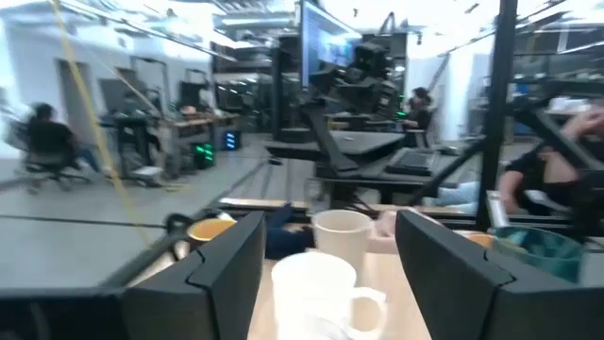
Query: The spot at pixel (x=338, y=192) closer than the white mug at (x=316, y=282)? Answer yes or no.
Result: no
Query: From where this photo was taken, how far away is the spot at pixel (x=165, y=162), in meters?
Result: approximately 4.695 meters
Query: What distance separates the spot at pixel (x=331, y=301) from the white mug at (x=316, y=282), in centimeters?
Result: approximately 2.8 centimeters
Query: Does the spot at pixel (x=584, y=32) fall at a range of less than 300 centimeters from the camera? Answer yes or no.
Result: no
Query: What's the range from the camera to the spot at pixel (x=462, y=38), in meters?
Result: approximately 4.430 meters
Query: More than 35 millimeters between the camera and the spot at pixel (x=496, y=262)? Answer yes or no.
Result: yes
